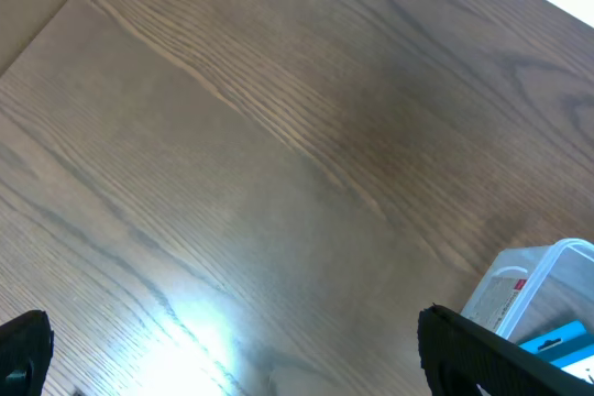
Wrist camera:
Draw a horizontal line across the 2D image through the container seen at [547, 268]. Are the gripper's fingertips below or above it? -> Below.
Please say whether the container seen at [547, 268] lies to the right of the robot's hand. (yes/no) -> Yes.
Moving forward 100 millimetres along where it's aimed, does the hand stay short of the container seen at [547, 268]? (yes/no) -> Yes.
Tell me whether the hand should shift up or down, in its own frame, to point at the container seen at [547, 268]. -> Down.
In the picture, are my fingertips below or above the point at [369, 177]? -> Below.
